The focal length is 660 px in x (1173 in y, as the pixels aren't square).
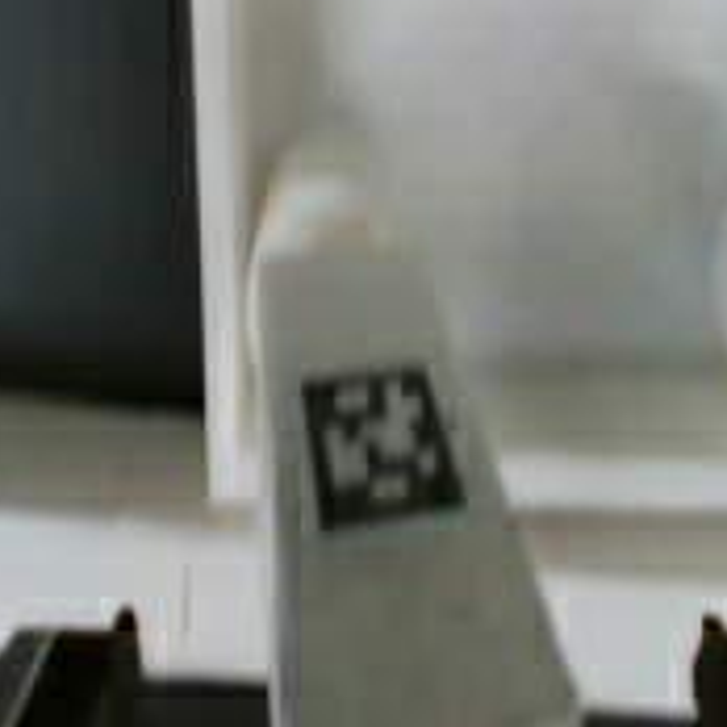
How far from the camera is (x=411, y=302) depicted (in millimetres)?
111

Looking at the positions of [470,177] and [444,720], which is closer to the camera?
[444,720]

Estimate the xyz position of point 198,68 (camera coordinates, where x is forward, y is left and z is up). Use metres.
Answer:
(0.133, 0.033, 0.033)

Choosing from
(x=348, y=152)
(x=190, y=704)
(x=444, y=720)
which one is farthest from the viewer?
(x=190, y=704)

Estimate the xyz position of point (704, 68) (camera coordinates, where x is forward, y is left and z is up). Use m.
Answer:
(0.154, -0.080, 0.039)

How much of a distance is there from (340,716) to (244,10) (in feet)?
0.338

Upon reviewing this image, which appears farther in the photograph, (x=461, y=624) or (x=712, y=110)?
(x=712, y=110)

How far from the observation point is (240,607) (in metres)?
0.151

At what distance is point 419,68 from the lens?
0.498 ft

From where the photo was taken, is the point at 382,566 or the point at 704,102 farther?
the point at 704,102

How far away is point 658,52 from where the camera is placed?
15.3 cm

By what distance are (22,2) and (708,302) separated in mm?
168

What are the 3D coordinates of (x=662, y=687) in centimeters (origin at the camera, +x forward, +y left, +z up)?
(15.9, -7.2, -4.4)

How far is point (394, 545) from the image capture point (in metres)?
0.082

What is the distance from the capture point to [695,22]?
0.151m

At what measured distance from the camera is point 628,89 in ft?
0.507

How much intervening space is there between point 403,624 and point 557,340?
10.4cm

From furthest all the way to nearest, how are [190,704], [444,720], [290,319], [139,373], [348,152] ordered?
[190,704]
[139,373]
[348,152]
[290,319]
[444,720]

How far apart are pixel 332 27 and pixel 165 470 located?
70 mm

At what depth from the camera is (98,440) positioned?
16.0 cm

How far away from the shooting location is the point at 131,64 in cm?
15.1

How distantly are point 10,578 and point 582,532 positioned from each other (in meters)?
0.131
